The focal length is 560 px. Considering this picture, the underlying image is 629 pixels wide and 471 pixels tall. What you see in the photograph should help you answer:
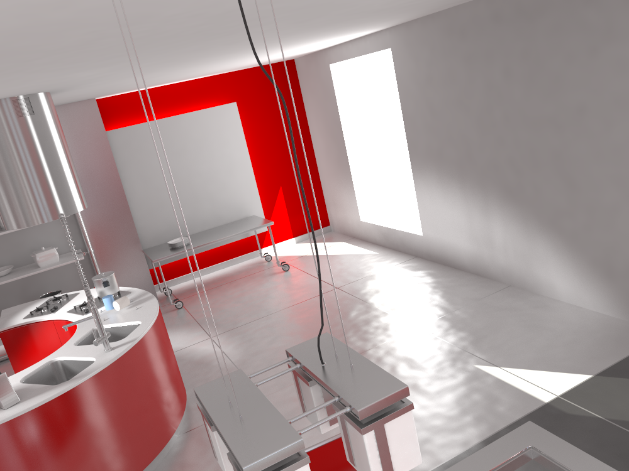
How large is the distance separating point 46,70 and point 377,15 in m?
2.32

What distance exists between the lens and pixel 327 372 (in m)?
1.03

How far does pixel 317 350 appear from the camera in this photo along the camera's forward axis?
1.13 metres

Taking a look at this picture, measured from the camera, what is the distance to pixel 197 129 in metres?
7.20

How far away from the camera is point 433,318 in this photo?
502 centimetres

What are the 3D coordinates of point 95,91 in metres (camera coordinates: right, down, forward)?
(-2.14, -1.41, 5.45)

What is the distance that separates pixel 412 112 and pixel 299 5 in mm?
3374

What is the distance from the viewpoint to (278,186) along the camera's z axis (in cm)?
813

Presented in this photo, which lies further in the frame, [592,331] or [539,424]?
[592,331]

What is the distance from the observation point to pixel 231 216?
7.57 metres

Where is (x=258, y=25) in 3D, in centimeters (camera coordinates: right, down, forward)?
(-31, -117, 310)

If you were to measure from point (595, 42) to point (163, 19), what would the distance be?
3.02m

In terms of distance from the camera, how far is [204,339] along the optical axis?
5.67m

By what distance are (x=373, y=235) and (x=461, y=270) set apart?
1.73 m

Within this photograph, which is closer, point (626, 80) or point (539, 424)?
point (539, 424)

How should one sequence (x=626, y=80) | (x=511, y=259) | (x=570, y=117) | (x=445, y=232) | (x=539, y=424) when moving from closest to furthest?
(x=539, y=424)
(x=626, y=80)
(x=570, y=117)
(x=511, y=259)
(x=445, y=232)

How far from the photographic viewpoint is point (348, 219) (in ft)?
26.2

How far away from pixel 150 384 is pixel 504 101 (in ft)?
11.7

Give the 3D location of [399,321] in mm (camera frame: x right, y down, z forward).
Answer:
(776, 788, 5116)

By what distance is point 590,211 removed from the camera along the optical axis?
4267 millimetres

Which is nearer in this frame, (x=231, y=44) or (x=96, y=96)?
(x=231, y=44)

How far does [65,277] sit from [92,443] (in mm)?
3907

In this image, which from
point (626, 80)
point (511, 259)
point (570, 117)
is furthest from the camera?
point (511, 259)
